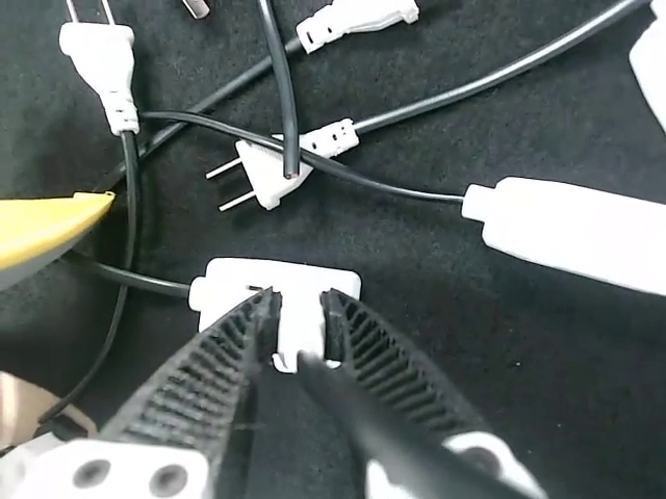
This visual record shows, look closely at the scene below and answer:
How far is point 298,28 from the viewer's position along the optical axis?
0.163m

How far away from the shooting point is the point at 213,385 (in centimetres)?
9.3

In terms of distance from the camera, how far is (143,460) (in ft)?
0.243

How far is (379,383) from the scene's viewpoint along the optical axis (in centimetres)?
9.5

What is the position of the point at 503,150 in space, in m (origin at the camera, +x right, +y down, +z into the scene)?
(0.056, -0.029, 0.150)

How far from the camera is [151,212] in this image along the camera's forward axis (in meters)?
0.180

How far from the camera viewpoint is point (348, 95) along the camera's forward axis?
0.163 metres

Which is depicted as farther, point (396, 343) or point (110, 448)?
point (396, 343)

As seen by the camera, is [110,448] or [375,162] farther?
[375,162]

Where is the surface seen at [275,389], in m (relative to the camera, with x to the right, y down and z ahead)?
(-0.018, 0.052, 0.165)

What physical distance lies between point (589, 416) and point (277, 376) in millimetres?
99

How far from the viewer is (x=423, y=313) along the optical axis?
15.4 centimetres

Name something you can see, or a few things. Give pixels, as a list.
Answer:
- white outlet socket [231, 292]

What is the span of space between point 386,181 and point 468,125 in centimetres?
3.2

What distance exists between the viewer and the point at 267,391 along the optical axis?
0.545ft

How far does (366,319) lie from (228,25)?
0.124 metres

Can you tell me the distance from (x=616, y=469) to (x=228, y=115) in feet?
0.557

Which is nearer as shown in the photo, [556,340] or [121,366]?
[556,340]
